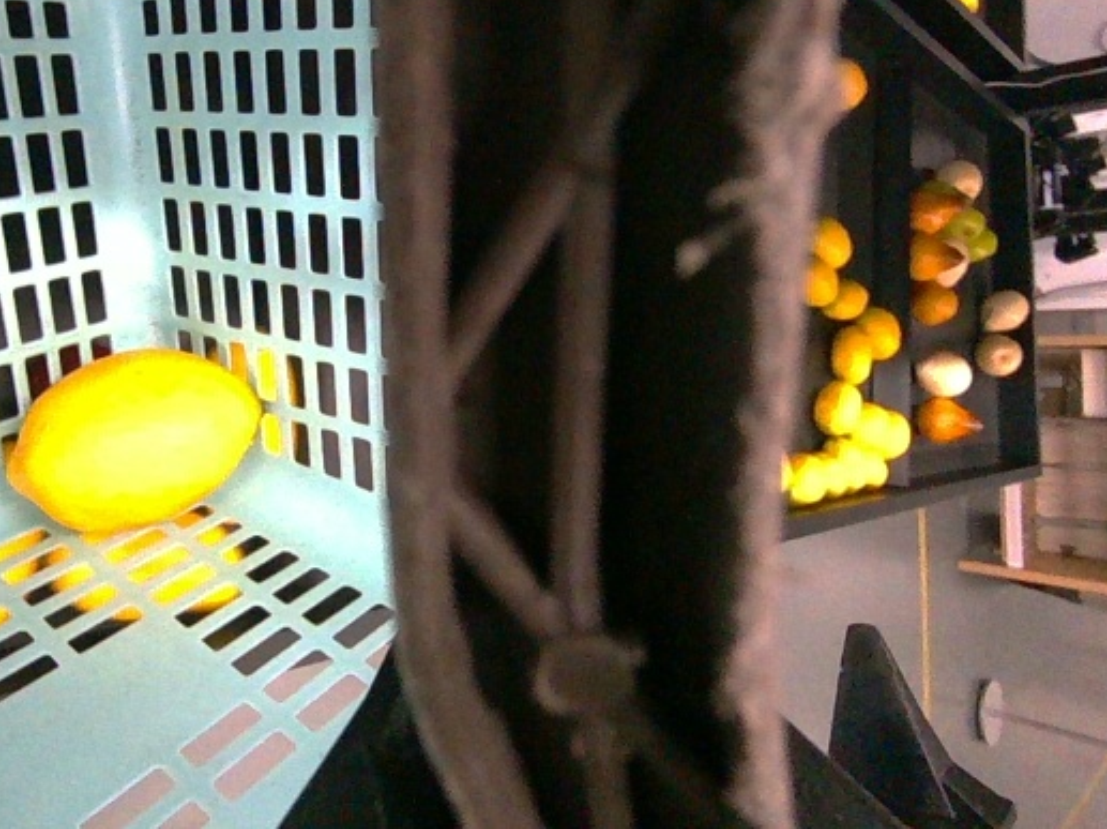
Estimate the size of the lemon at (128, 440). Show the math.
Real size ≈ 7.9 cm
Edge pixels: (37, 502), (229, 373)
Apparent size = √((229 - 37)² + (502 - 373)²) = 231 px
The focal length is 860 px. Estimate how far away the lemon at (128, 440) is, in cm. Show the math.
Depth = focal length · real size / apparent size = 860 · 7.9 / 231 = 29.4 cm
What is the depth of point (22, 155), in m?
0.296
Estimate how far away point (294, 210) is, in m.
0.288
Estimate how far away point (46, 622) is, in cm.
27.4
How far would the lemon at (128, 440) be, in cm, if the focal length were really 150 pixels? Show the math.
Depth = focal length · real size / apparent size = 150 · 7.9 / 231 = 5.1 cm
